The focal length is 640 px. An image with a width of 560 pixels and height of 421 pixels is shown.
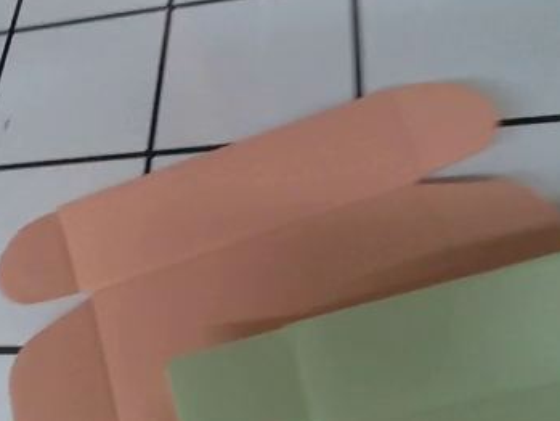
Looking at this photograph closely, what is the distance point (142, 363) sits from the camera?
24.7 centimetres

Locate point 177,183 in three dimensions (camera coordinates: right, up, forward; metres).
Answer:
(-0.046, 0.012, 0.283)

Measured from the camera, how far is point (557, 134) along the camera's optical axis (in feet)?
0.918

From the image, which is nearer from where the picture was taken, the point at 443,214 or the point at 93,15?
the point at 443,214

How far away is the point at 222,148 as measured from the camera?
0.964 ft

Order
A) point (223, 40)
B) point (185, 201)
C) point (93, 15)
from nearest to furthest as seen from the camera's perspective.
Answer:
point (185, 201)
point (223, 40)
point (93, 15)

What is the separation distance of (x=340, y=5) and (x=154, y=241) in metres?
0.159

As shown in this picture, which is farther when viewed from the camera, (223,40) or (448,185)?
(223,40)

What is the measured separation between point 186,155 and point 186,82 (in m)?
0.046

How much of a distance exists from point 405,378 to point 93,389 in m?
0.121

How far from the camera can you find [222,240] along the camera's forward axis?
0.270 metres

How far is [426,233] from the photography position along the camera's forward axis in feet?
0.835

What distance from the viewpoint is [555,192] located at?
26.6 cm

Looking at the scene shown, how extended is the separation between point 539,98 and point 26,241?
0.237 metres

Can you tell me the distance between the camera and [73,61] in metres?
0.350

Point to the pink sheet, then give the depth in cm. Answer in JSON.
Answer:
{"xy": [246, 248], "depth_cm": 26.7}

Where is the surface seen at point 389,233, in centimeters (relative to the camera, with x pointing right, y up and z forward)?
(4.2, -1.0, 25.9)

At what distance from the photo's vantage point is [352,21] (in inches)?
13.04
